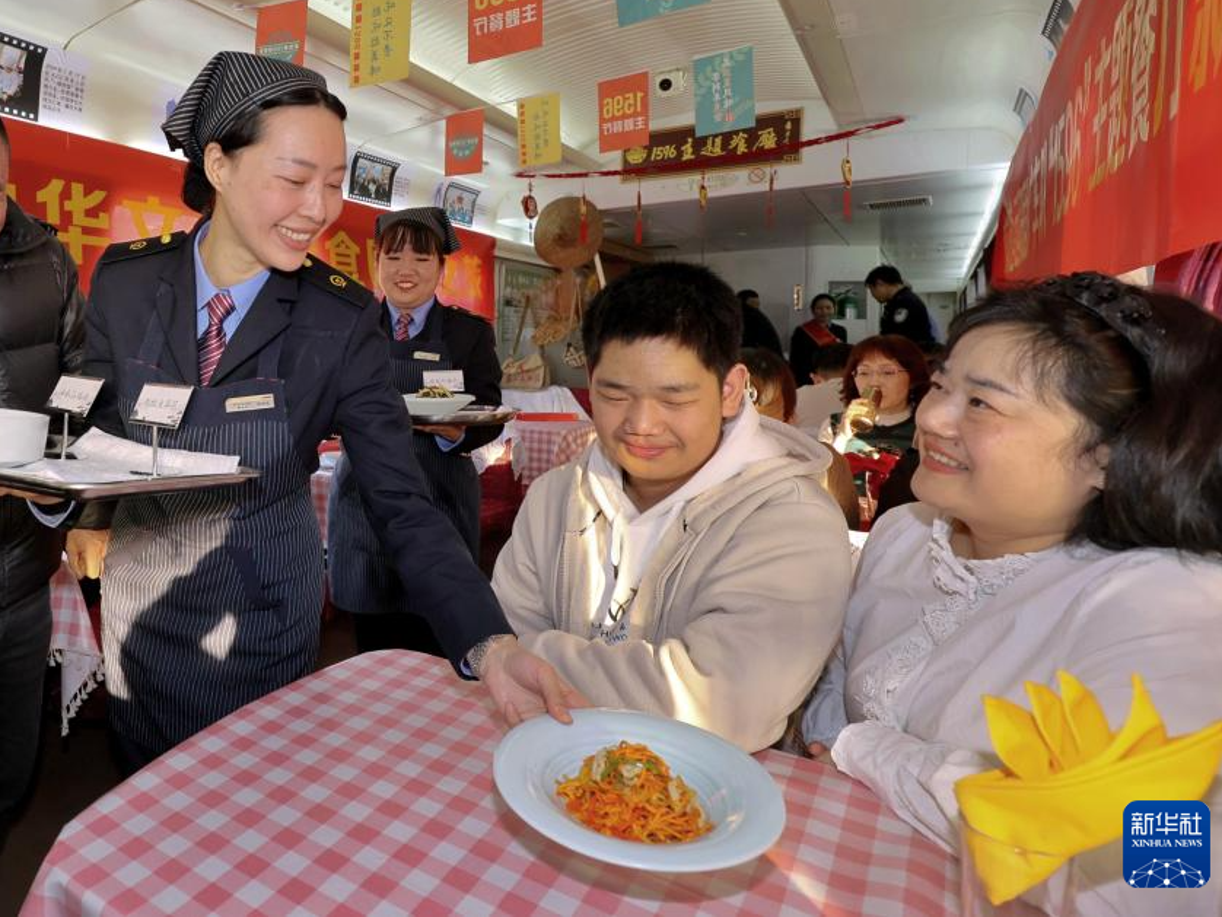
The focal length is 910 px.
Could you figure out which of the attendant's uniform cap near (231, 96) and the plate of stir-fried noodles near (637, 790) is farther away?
the attendant's uniform cap

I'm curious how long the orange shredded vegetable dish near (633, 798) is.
0.148 m

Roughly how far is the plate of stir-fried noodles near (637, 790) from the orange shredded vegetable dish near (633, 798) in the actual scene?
0.009 m

